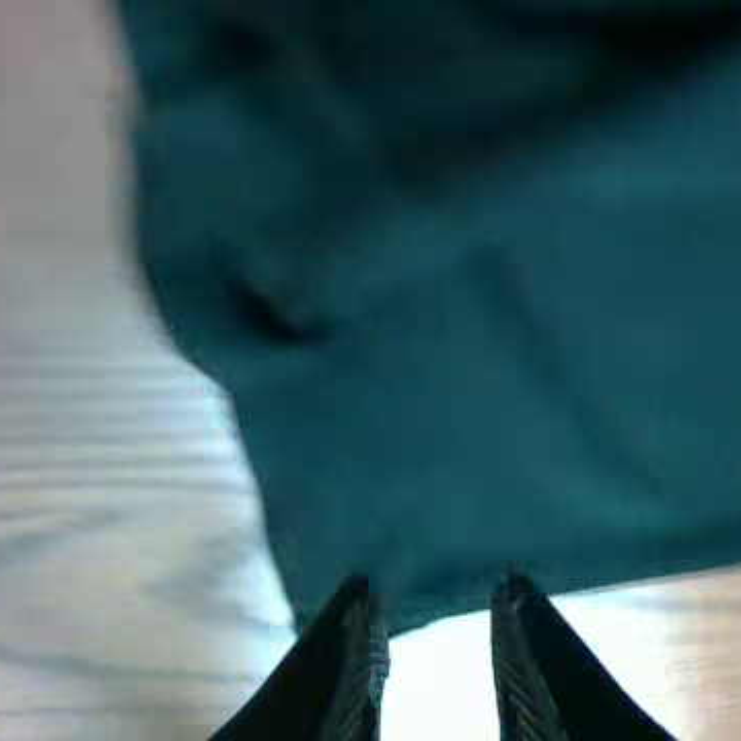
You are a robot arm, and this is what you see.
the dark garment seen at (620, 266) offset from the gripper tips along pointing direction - 12 centimetres
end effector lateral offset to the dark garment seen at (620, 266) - right by 5 centimetres
